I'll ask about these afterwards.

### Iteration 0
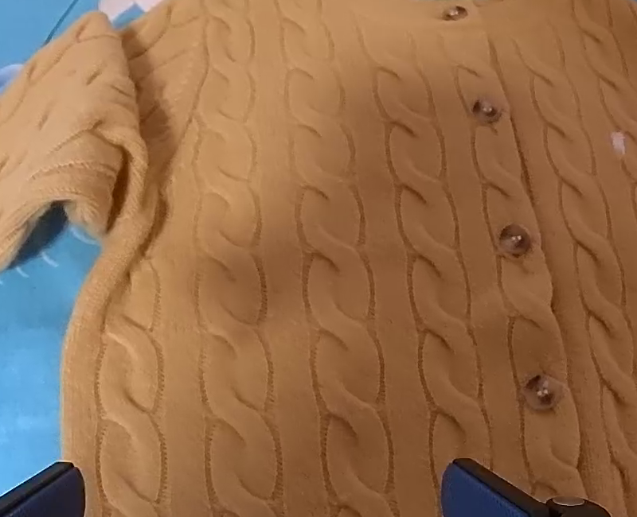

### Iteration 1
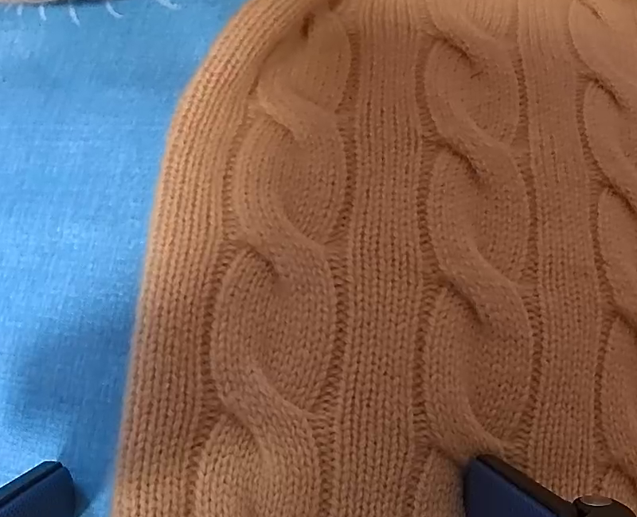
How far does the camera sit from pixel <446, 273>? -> ~0.171 m
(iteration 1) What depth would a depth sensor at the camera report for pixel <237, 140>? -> ~0.180 m
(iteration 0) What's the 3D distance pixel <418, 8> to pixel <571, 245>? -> ~0.228 m
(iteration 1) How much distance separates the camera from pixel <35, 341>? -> ~0.162 m
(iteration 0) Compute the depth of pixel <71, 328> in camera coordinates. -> ~0.306 m
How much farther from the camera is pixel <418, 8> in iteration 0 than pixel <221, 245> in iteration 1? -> 0.248 m
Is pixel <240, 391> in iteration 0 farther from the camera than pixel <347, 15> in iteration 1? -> yes
